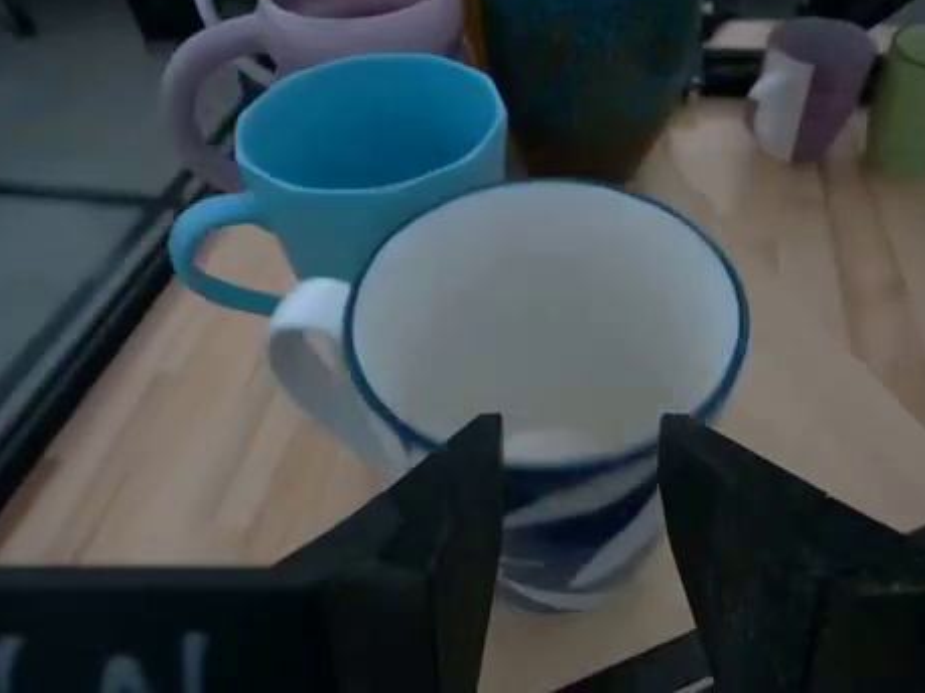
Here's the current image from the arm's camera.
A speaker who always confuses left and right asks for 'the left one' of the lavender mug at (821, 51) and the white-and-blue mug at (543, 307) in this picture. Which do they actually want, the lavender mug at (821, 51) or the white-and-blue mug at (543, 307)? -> The lavender mug.
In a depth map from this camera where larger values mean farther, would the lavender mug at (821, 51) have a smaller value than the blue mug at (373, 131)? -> No.
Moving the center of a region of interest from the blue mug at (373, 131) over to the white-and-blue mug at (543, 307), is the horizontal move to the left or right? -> Right.
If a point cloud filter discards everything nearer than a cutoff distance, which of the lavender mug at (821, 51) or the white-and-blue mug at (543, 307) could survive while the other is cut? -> The lavender mug.
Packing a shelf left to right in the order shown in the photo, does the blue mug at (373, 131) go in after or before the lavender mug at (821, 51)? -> Before.
